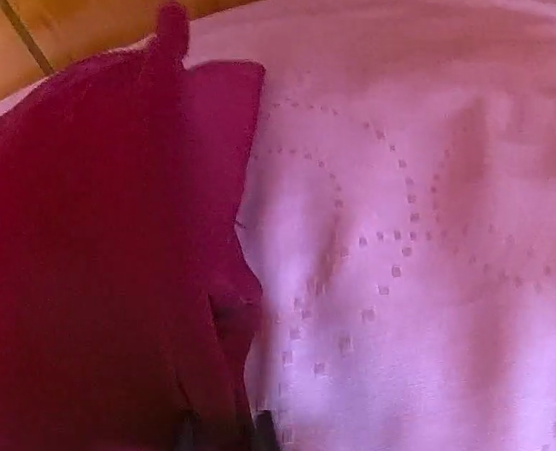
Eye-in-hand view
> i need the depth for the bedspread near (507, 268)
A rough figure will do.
161 millimeters
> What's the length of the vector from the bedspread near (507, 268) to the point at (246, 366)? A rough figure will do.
111 millimeters
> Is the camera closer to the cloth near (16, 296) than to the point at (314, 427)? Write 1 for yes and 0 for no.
0
